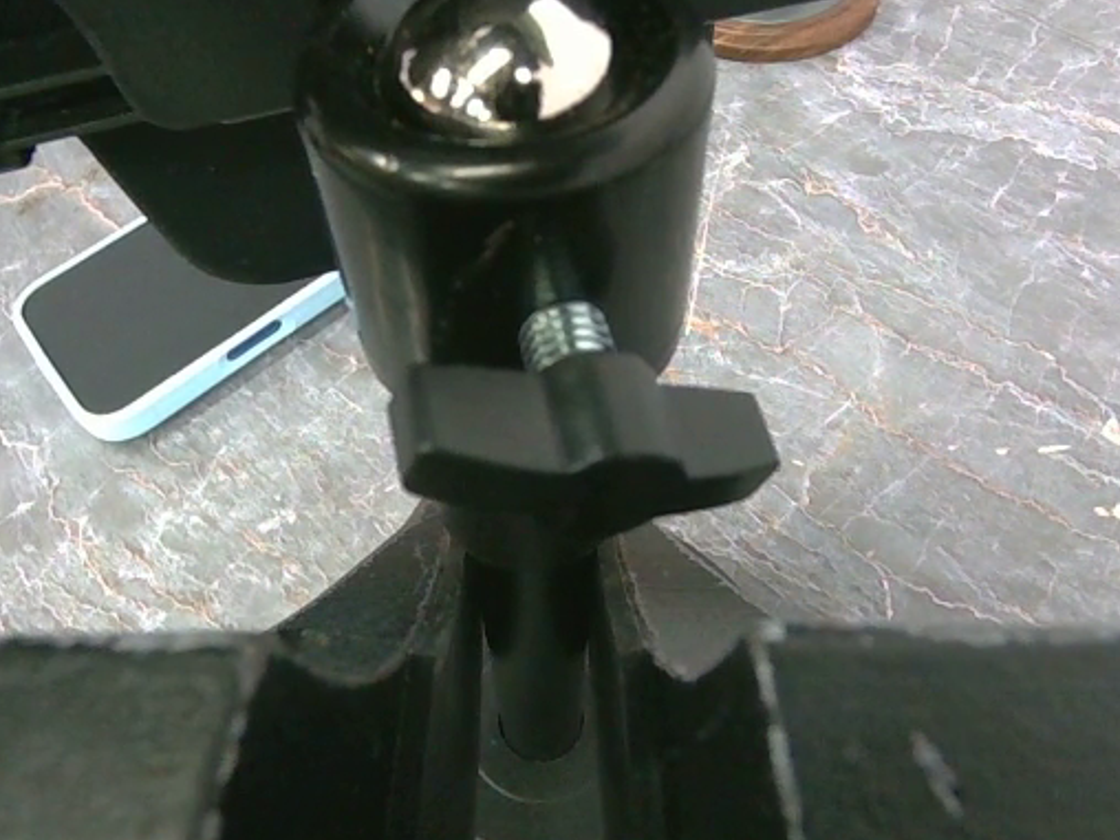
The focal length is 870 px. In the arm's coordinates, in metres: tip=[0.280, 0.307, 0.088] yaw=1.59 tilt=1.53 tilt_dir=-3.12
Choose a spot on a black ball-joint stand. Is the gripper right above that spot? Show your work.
Black ball-joint stand: at (534, 697)
Where the gripper would land: (540, 479)
Offset right in the image ≈ -0.001 m
Offset up in the image ≈ -0.038 m
Image right, in the arm's axes = (cos(yaw), sin(yaw)) = (cos(1.59), sin(1.59)) = (-0.019, 1.000)
Image up, in the arm's axes = (-sin(yaw), cos(yaw)) = (-1.000, -0.019)
Move = offset right · image right + offset up · image up = -0.001 · (-0.019, 1.000) + (-0.038) · (-1.000, -0.019) = (0.038, 0.000) m
New position = tip + move = (0.280, 0.307) + (0.038, 0.000) = (0.318, 0.307) m
Length of the move = √(0.038² + 0.000²) = 0.038 m
Lined up (within 0.02 m)? 0.038 ≥ 0.02, so no
